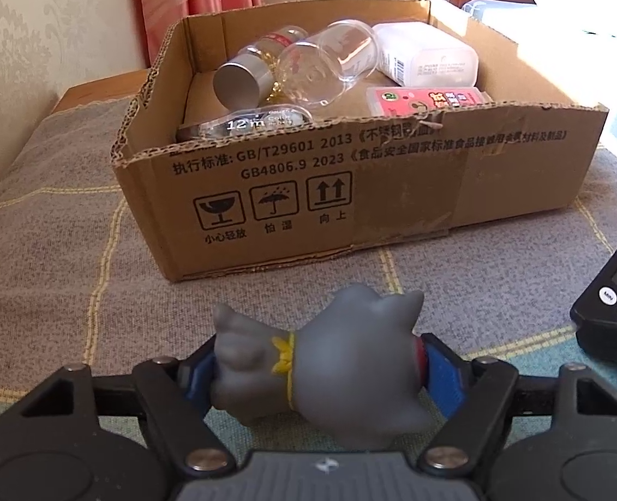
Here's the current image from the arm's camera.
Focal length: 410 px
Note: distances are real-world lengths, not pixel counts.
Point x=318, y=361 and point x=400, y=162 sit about 95 mm from each other.
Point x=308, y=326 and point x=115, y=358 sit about 104 mm from each other.
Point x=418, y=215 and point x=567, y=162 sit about 96 mm from each other.
